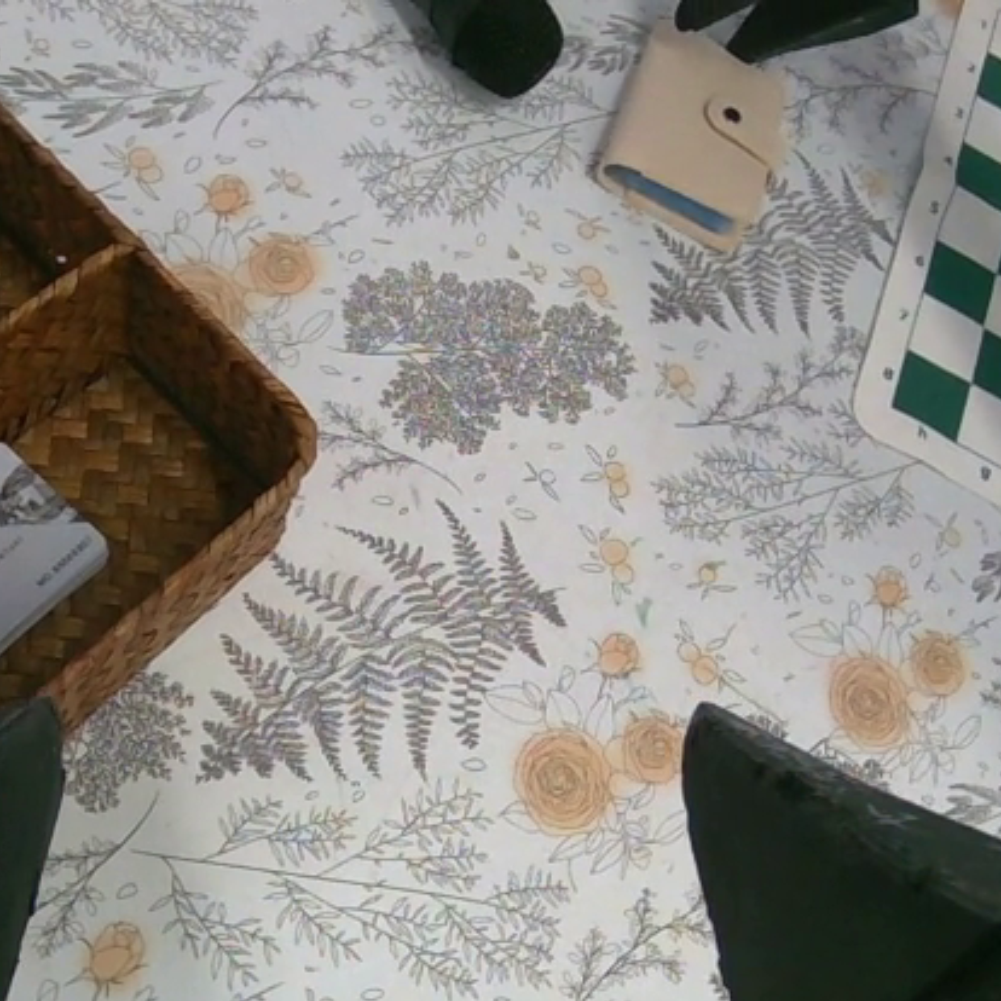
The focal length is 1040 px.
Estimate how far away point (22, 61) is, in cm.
43.3
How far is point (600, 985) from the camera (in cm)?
37.8
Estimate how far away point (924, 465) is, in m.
0.485
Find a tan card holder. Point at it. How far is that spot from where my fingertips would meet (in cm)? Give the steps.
Where the fingertips would meet: at (364, 723), depth ~ 14.9 cm
Tan card holder: at (697, 134), depth ~ 50.2 cm
Ahead = object depth - fingertip depth = 50.2 - 14.9 = 35.3 cm
Right of the fingertips ~ 15.7 cm
Down from the fingertips ~ -24.1 cm
Distance = sqrt(ahead**2 + right**2 + down**2) = sqrt(35.3**2 + 15.7**2 + (-24.1)**2) = 45.5 cm
